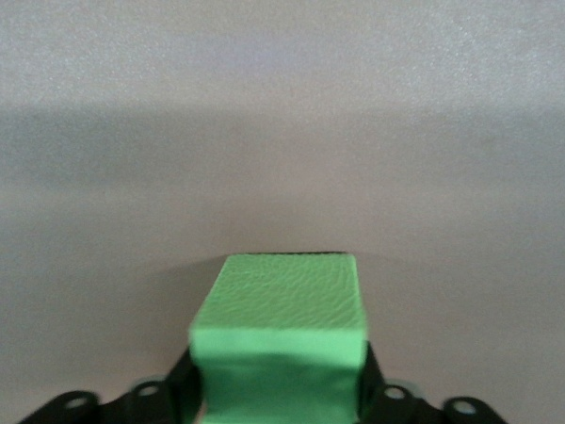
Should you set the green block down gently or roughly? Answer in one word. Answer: Gently
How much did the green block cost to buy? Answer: I can't tell the green block's price from a photo.
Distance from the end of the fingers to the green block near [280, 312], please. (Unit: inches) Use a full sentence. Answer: From the fingertips, the distance to the green block near [280, 312] comes to 2.0in.
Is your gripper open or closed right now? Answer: Your gripper is closed around the green block.
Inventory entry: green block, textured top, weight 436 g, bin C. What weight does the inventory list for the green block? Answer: The inventory lists the green block's weight as 436 g.
